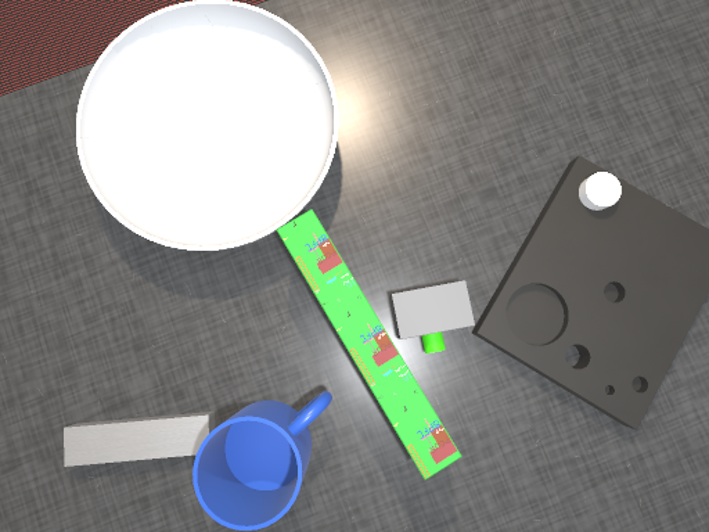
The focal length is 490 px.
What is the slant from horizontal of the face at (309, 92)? 42°
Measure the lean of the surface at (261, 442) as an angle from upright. 90°
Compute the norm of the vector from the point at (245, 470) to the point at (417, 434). 17 centimetres
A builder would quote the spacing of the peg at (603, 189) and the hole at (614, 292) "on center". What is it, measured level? 9 centimetres
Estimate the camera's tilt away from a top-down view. 7°
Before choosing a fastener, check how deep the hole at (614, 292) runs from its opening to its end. 1 centimetre
